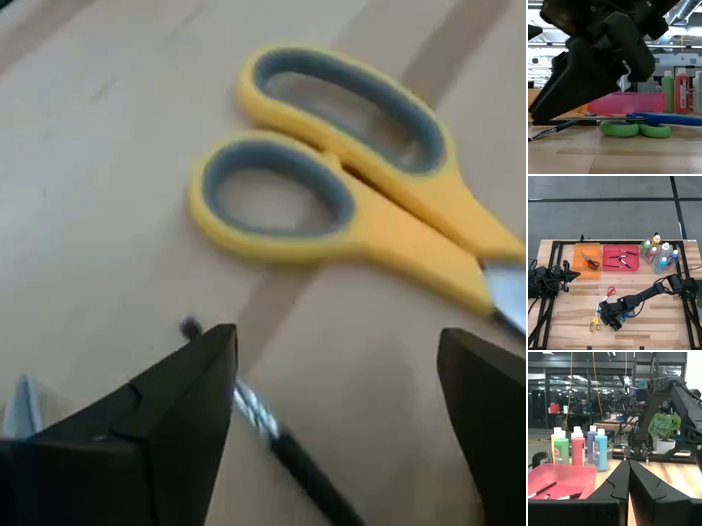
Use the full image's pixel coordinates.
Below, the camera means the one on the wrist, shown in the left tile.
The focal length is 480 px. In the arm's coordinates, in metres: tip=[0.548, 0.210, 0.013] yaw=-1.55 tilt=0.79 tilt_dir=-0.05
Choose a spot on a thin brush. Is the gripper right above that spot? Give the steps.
Thin brush: pixel (294, 456)
Going straight down, the gripper lands at: (330, 362)
Error right in the image ≈ -0.009 m
Error up in the image ≈ -0.023 m
Image right, in the arm's axes = (cos(yaw), sin(yaw)) = (cos(-1.55), sin(-1.55)) = (0.021, -1.000)
Image up, in the arm's axes = (-sin(yaw), cos(yaw)) = (1.000, 0.021)
Move = error right * image right + error up * image up = -0.009 * (0.021, -1.000) + (-0.023) * (1.000, 0.021) = (-0.023, 0.009) m
Target = tip + move = (0.548, 0.210) + (-0.023, 0.009) = (0.525, 0.219) m
Distance to move = sqrt((-0.023)^2 + 0.009^2) = 0.025 m
Lined up (within 0.02 m)? 0.025 >= 0.02, so no
